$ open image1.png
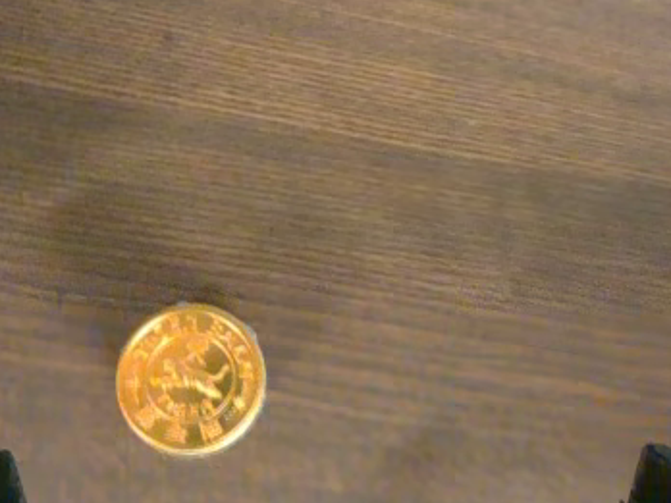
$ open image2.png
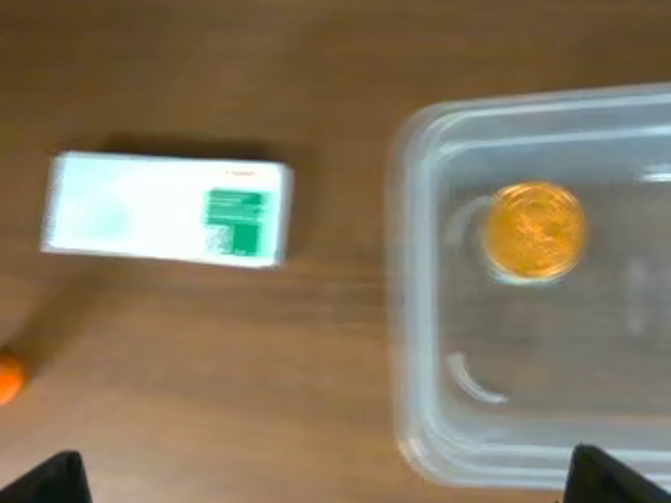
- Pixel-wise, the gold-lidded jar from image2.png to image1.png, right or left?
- left
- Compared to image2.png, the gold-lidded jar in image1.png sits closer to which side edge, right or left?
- left
